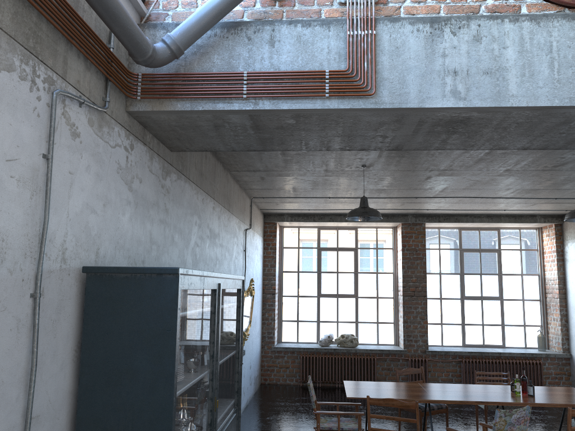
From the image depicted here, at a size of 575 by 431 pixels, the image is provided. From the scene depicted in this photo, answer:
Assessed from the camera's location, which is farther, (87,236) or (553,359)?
(553,359)

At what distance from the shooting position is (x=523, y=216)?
37.2 ft

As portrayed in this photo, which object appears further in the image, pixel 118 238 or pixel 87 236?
pixel 118 238

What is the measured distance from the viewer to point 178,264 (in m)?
4.89

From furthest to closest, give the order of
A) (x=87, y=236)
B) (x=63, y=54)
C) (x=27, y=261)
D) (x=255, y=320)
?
(x=255, y=320), (x=87, y=236), (x=63, y=54), (x=27, y=261)

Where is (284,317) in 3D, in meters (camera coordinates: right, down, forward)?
(-0.08, 2.51, 12.26)

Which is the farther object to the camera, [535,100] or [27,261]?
[535,100]

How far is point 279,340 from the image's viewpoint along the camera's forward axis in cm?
1212

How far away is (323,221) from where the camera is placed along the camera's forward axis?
38.2 ft

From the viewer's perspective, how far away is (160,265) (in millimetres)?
4353

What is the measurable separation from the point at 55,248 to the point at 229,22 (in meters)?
2.01

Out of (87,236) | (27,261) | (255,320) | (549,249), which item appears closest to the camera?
(27,261)

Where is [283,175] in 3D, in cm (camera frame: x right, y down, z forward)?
(-6, -62, 769)

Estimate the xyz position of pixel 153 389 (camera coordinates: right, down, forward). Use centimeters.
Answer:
(-74, 96, 275)

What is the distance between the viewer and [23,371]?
2.37 m

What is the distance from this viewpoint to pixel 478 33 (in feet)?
11.3

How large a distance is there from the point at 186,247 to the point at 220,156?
185 centimetres

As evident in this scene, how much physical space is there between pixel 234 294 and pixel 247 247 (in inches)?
179

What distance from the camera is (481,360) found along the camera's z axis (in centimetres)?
1086

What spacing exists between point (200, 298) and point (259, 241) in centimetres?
755

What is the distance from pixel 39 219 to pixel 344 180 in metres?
5.93

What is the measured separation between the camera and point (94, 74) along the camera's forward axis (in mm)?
3083

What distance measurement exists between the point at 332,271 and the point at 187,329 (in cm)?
936
